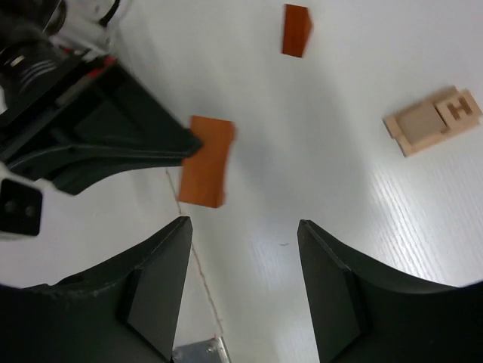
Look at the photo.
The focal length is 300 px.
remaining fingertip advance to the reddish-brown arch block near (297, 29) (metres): 0.290
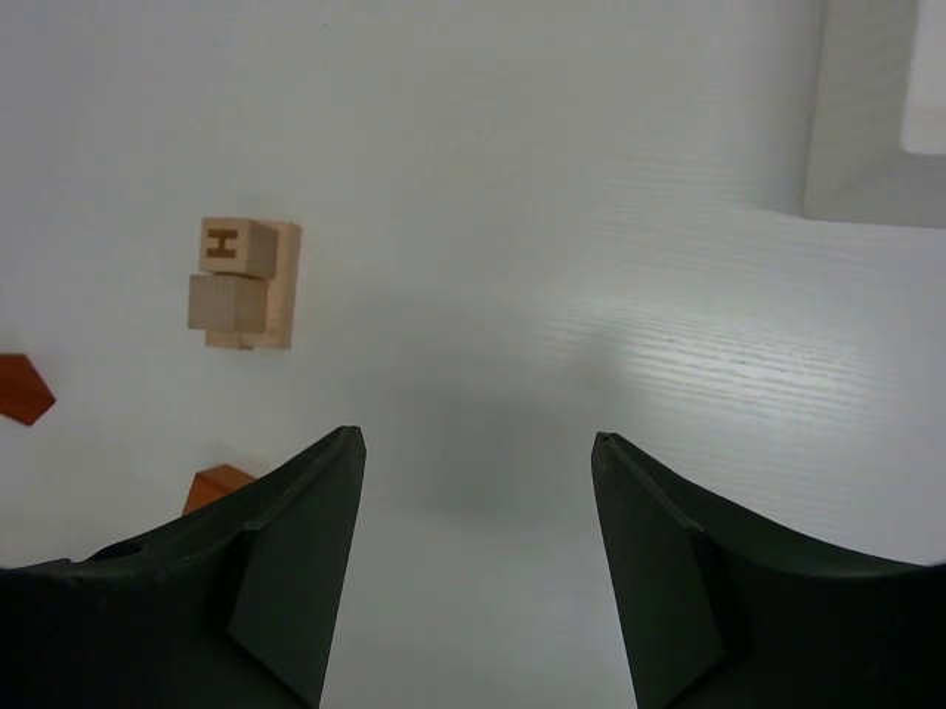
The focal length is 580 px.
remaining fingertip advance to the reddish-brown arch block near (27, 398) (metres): 0.151
